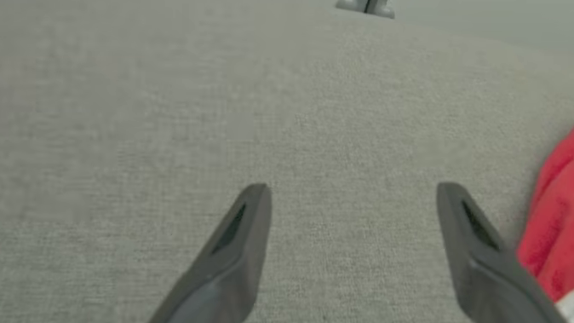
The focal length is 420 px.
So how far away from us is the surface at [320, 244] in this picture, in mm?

Looks like 192 mm.

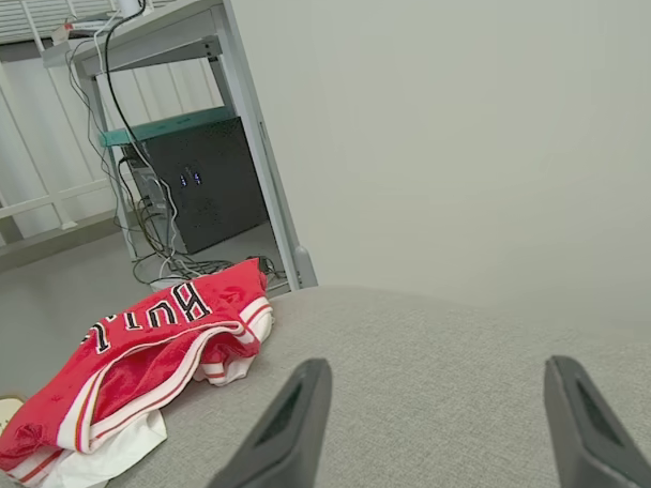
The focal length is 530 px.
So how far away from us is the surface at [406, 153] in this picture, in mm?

Looks like 872 mm.

